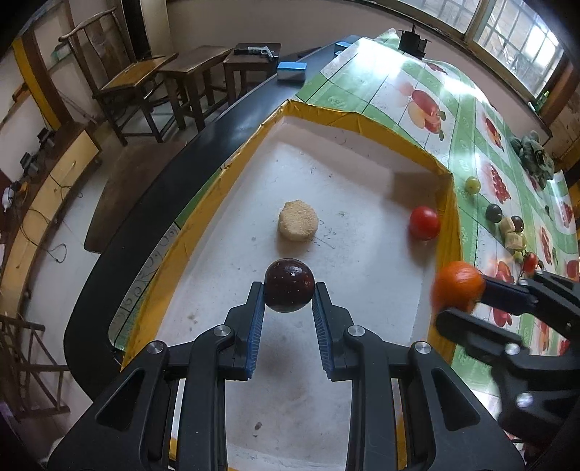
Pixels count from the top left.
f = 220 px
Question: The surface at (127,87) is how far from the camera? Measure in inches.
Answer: 28.3 inches

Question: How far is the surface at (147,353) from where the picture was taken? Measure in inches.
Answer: 2.4 inches

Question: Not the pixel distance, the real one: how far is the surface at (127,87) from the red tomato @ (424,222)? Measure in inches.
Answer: 52.0 inches

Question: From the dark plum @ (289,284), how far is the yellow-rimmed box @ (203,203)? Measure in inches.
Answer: 2.9 inches

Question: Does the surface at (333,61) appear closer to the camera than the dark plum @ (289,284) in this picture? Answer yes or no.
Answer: no

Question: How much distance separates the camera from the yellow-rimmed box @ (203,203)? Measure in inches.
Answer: 5.2 inches

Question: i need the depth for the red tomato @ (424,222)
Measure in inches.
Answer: 6.7 inches

